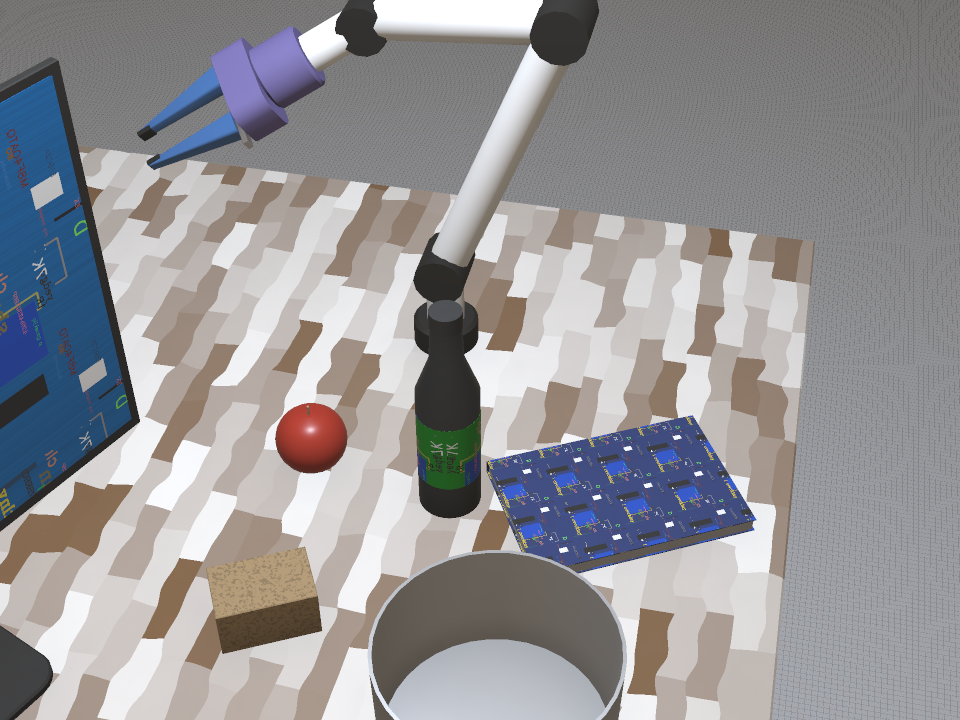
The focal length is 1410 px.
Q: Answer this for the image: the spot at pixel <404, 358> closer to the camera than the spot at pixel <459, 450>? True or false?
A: False.
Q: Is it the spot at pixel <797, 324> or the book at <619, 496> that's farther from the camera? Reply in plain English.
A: The spot at pixel <797, 324> lies farther out.
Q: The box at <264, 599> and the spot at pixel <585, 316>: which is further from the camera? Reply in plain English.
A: The spot at pixel <585, 316>, by depth.
